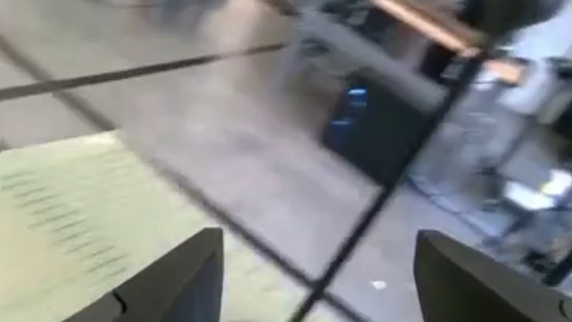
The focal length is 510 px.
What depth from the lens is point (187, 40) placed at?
3307 mm

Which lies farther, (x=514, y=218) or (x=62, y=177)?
(x=514, y=218)

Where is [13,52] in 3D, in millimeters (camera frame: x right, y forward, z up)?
(-1226, 2278, 487)

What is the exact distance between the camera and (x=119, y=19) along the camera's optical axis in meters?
3.10

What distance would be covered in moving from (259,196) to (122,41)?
1322 mm

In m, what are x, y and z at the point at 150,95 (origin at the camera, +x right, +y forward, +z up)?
(-0.667, 2.520, 0.323)

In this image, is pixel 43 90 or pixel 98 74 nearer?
pixel 43 90

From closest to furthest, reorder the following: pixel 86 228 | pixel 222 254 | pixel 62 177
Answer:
pixel 222 254 < pixel 86 228 < pixel 62 177

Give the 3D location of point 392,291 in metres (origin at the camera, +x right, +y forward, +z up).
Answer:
(0.431, 2.080, -0.527)

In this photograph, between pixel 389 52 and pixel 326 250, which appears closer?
pixel 326 250

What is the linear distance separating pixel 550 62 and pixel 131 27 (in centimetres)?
258.3

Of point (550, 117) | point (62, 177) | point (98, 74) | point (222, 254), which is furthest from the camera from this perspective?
point (550, 117)

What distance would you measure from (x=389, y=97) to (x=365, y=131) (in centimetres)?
22.5

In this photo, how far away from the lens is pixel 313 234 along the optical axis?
216.4 centimetres

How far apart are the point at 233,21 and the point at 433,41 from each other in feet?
5.72

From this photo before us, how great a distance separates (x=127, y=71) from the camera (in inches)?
102.96

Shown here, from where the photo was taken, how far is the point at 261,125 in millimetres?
2777

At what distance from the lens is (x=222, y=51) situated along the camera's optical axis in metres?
3.42

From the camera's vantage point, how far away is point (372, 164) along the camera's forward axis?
9.162 feet

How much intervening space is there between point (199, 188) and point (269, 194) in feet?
1.09

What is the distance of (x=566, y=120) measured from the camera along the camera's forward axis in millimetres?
3443

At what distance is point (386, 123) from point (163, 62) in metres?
1.28

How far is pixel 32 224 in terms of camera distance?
273 millimetres
